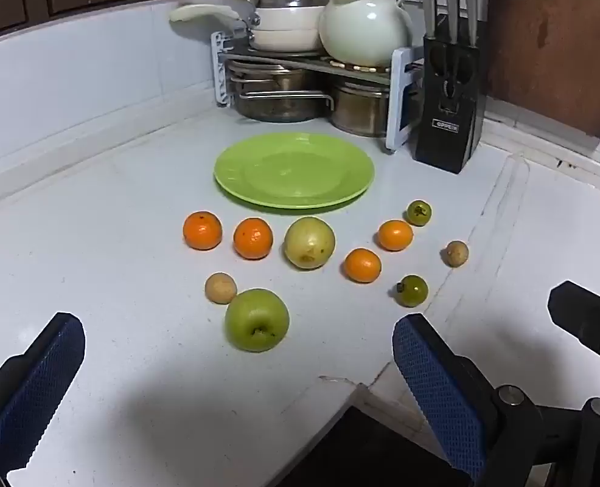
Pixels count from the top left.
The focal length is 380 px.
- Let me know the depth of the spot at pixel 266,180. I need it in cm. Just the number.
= 50.3
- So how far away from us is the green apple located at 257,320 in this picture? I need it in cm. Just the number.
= 27.5
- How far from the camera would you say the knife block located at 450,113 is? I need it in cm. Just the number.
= 50.9
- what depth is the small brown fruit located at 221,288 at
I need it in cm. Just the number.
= 32.6
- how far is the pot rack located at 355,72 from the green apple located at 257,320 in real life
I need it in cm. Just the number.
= 42.9
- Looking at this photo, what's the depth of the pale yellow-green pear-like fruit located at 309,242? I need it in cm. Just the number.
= 34.9
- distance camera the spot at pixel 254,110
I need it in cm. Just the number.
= 68.8
